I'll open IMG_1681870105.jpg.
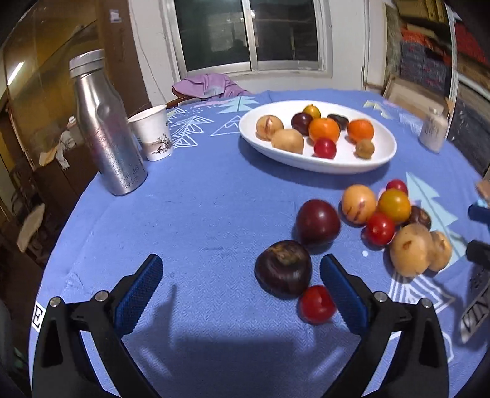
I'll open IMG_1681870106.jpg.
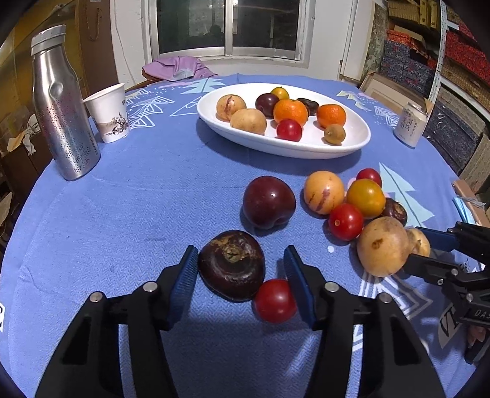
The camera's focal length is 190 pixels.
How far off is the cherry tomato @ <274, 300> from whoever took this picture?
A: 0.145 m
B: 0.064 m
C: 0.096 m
C: 0.096 m
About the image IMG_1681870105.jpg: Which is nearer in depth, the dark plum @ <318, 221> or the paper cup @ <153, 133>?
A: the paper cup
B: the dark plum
B: the dark plum
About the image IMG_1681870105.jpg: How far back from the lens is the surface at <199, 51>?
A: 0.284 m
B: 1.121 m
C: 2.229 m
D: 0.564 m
B: 1.121 m
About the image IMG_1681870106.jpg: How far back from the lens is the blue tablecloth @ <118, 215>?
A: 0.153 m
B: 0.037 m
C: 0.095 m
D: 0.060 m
A: 0.153 m
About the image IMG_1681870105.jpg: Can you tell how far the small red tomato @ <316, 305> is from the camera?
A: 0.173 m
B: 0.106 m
B: 0.106 m
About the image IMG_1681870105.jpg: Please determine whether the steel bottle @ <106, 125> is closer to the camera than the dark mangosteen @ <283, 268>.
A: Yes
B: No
B: No
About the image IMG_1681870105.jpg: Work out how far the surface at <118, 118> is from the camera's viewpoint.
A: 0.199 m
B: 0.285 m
A: 0.199 m
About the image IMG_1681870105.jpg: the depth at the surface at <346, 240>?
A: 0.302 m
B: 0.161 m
B: 0.161 m
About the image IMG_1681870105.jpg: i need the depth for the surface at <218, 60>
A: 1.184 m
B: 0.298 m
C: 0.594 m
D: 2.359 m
A: 1.184 m
